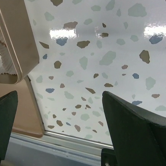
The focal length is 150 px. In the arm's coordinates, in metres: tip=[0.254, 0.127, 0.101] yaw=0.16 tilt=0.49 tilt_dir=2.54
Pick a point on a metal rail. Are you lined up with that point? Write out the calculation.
Metal rail: at (87, 142)
Where the gripper would land: (83, 58)
Gap right in the image ~ 0.027 m
Gap up in the image ~ -0.200 m
Image right, in the arm's axes = (cos(yaw), sin(yaw)) = (cos(0.16), sin(0.16)) = (0.987, 0.159)
Image up, in the arm's axes = (-sin(yaw), cos(yaw)) = (-0.159, 0.987)
Move = gap right * image right + gap up * image up = 0.027 * (0.987, 0.159) + (-0.200) * (-0.159, 0.987) = (0.058, -0.193) m
Goal = tip + move = (0.254, 0.127) + (0.058, -0.193) = (0.312, -0.066) m
Distance to move = sqrt(0.058**2 + (-0.193)**2) = 0.202 m
Lined up (within 0.02 m)? 0.202 >= 0.02, so no
